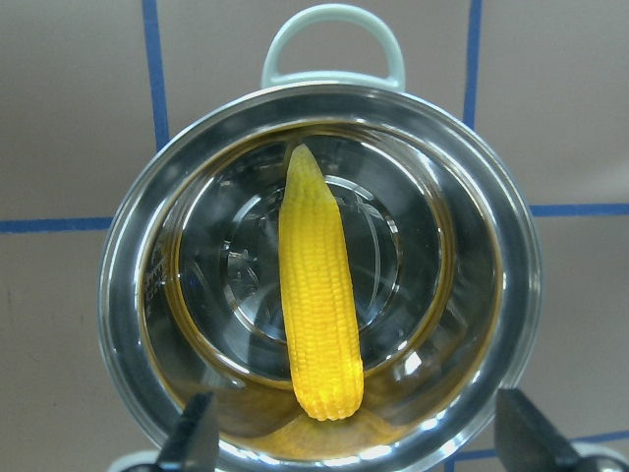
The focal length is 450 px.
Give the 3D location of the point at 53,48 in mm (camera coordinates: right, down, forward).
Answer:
(-181, -128, 309)

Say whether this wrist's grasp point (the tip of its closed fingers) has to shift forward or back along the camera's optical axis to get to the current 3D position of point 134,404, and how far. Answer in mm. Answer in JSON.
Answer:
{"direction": "forward", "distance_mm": 68}

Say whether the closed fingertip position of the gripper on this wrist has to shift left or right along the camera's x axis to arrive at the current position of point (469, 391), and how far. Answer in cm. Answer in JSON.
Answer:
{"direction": "right", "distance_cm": 7.9}

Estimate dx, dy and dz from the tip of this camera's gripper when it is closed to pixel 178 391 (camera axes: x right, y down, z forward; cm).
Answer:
(-8.9, 2.7, 8.8)

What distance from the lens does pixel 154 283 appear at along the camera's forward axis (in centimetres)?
25.5

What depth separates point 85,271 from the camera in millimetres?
347

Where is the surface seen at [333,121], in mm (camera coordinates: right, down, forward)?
(7, -57, 226)

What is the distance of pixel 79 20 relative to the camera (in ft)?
1.008

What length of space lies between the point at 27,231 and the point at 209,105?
16.5 centimetres

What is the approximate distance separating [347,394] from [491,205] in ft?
0.479

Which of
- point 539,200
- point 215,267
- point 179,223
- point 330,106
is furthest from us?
point 539,200

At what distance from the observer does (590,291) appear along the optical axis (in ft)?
1.305

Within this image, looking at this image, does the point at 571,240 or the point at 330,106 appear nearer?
the point at 330,106

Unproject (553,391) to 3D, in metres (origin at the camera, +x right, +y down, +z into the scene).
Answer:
(0.217, 0.144, 0.418)

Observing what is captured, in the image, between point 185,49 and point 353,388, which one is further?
point 185,49

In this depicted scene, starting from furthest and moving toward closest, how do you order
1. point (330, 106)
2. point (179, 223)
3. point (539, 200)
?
point (539, 200) → point (179, 223) → point (330, 106)

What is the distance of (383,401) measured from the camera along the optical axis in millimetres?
308

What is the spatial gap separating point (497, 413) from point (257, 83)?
268 mm

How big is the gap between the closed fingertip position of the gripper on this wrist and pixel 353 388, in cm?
13.6

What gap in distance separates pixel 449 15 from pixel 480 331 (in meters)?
0.227

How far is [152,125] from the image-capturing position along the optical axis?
0.328 m

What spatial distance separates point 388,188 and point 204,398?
0.200m

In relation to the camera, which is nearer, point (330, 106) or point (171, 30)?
point (330, 106)

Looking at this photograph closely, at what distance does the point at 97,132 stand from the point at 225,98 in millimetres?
94

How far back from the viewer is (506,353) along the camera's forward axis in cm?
26.5

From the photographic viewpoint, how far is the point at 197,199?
0.276 meters

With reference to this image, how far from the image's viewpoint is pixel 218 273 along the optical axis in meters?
0.311
